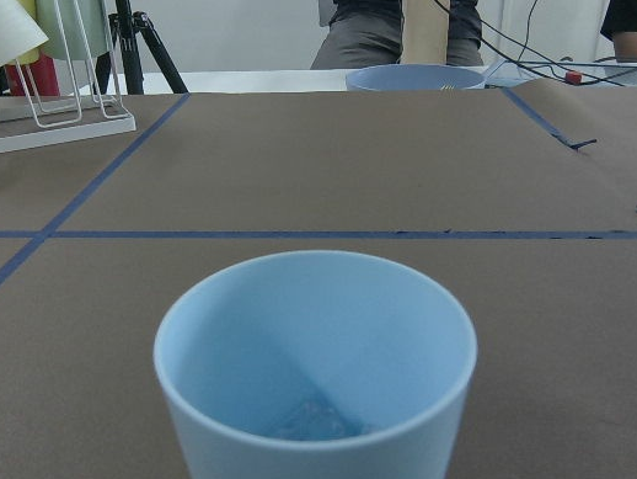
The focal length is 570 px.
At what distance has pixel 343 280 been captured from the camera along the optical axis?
178 millimetres

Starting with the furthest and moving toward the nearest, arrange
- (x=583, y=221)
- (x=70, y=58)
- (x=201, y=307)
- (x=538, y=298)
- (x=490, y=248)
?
(x=70, y=58), (x=583, y=221), (x=490, y=248), (x=538, y=298), (x=201, y=307)

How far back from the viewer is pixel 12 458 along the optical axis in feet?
0.70

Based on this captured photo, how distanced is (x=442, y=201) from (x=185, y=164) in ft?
0.74

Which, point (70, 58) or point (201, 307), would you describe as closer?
point (201, 307)

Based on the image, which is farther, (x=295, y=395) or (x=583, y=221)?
(x=583, y=221)

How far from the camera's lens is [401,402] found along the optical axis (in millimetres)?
179

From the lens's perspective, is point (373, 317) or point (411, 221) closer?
point (373, 317)

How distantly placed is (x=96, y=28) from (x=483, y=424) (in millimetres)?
547

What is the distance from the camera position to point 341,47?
1472 mm

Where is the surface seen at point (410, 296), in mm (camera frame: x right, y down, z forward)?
(27, 16, 168)

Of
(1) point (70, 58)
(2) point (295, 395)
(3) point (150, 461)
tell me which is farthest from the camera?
(1) point (70, 58)

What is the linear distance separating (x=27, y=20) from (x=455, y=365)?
0.52m

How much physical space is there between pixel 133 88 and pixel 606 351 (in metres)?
0.76

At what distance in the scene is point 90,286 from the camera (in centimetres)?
32.2

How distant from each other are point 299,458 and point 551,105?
617mm

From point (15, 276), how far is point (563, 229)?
34.0 cm

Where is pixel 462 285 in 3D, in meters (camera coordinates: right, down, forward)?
(0.079, 0.025, 0.316)

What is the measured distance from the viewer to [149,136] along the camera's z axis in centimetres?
57.3

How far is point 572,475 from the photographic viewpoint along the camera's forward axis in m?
0.21

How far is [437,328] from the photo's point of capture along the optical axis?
0.529 ft

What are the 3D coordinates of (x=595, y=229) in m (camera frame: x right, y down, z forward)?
(0.178, -0.006, 0.372)

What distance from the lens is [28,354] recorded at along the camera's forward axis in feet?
0.88
